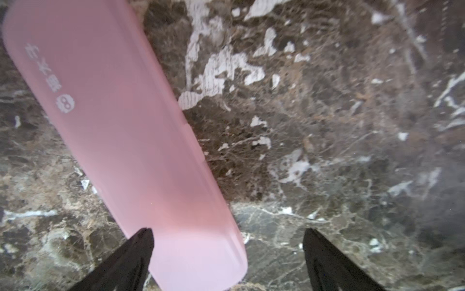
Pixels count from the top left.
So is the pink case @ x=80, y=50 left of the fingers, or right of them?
To reach the pink case @ x=80, y=50, the hand has to go left.

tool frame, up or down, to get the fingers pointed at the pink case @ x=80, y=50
For pointing at the pink case @ x=80, y=50, the required vertical shift in the gripper's own frame is up.

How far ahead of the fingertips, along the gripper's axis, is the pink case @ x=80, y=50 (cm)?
Along where the gripper points, the separation between its tips and the pink case @ x=80, y=50 is 6.1 centimeters.

